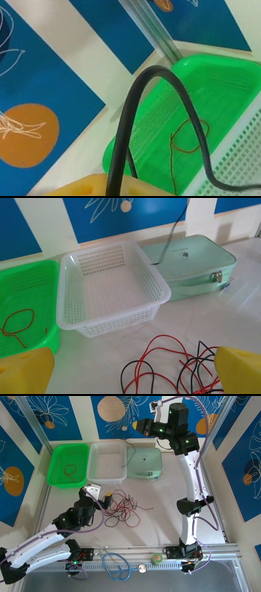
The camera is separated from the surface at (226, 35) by 678 mm.
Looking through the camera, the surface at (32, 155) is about 774 mm away.
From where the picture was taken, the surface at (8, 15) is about 658 mm away.
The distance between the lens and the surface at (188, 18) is 724 mm.
